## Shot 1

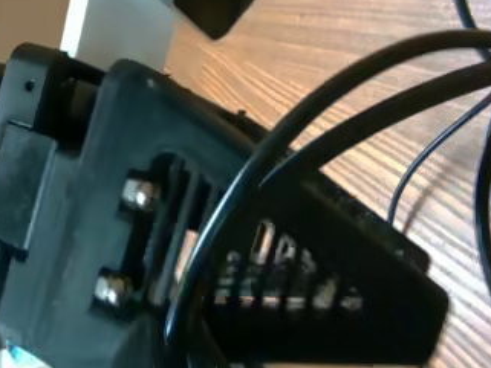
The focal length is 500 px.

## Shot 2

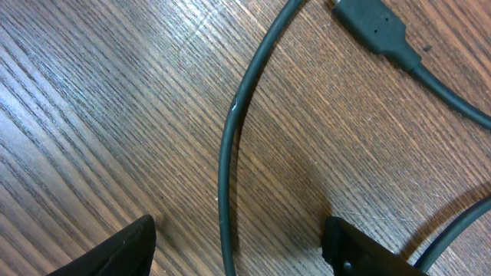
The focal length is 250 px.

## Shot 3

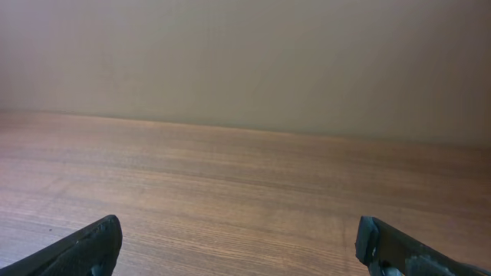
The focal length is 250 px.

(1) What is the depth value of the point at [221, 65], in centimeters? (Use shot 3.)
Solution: 60.5cm
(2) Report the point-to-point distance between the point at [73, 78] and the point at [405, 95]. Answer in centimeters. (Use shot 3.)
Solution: 86.1cm
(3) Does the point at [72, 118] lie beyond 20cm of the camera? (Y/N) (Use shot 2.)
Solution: N
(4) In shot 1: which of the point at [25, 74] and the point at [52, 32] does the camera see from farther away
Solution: the point at [52, 32]
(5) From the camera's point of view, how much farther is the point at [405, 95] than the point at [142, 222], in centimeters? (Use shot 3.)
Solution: 21.0cm
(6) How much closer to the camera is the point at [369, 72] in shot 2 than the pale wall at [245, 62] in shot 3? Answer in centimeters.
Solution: 50.0cm
